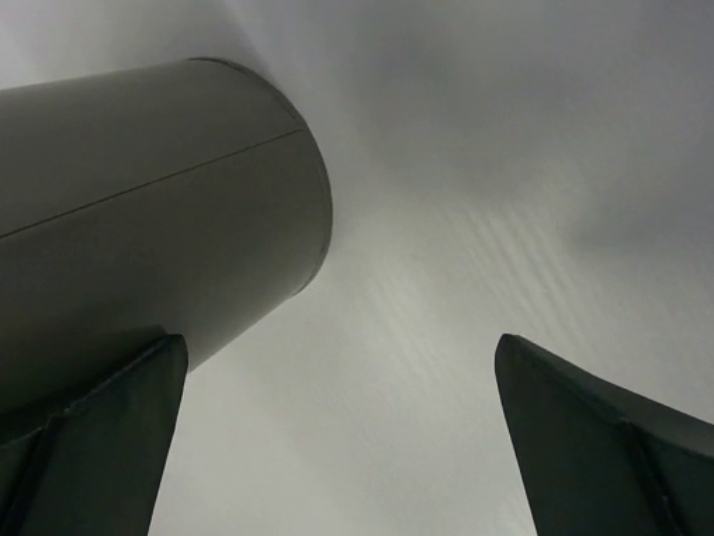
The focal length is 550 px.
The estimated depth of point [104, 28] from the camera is 224 mm.
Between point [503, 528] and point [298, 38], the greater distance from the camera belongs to point [503, 528].
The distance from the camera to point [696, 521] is 67 mm.
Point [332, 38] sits 179 mm from the camera.
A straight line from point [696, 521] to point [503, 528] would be 181 mm long.
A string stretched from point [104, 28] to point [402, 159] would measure 140 mm.
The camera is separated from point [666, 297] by 161 mm.
